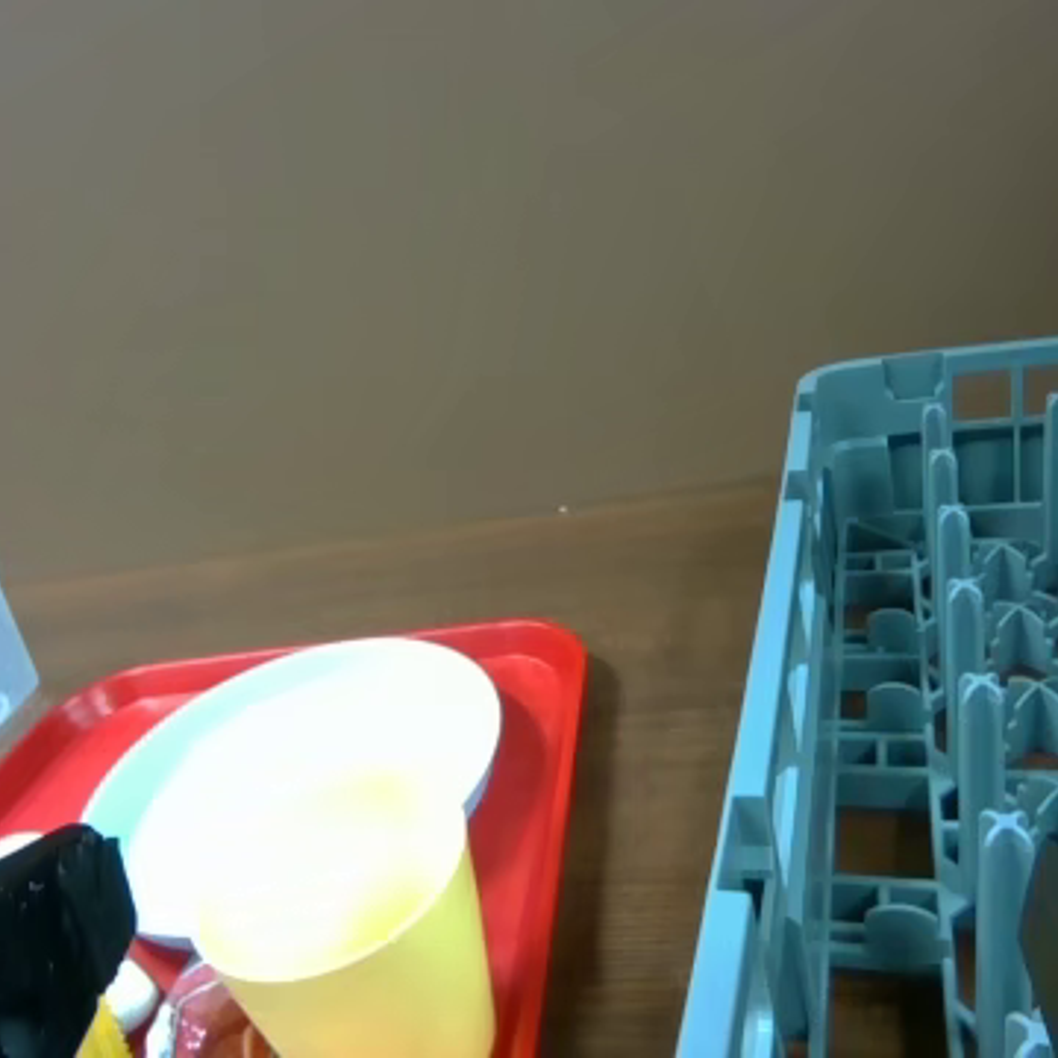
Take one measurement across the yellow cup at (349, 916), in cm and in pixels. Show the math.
Actual size ≈ 7.3 cm
Endpoints: (201, 916), (480, 916)
Size in the image = 480 - 201 = 279 px
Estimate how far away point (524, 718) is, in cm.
43.7
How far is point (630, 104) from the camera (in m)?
0.53
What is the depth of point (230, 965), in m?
0.23
